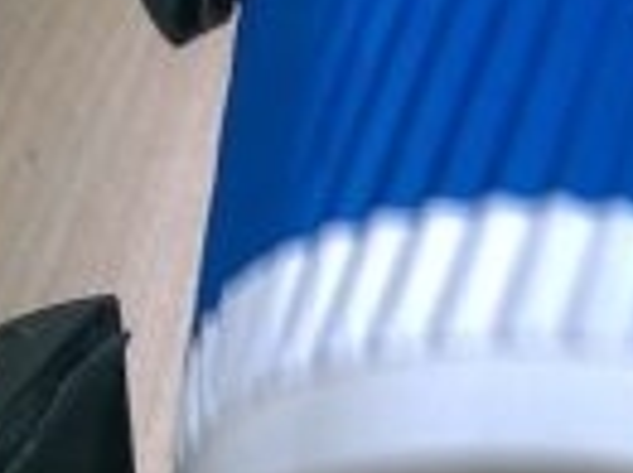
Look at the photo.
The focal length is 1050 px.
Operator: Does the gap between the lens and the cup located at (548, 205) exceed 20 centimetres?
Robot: no
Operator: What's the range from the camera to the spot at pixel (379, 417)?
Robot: around 7.0 centimetres
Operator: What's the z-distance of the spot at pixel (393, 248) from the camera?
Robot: around 7.4 centimetres
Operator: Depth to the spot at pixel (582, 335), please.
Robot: around 6.7 centimetres
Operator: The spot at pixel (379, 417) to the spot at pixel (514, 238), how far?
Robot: around 1.5 centimetres
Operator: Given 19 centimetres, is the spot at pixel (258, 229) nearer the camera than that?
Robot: yes
